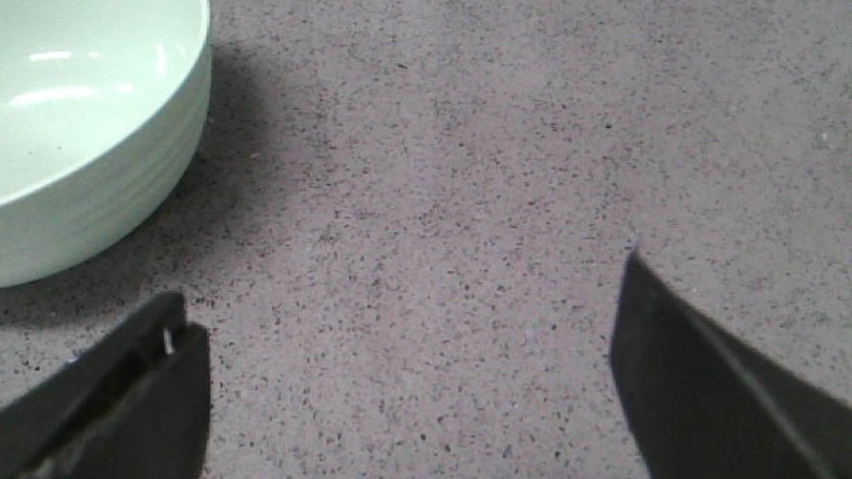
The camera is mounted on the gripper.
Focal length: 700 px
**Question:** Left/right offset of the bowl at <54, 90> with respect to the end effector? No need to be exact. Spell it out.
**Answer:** Left: nineteen centimetres.

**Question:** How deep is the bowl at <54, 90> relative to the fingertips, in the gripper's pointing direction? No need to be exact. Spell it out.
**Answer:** Twenty-eight centimetres.

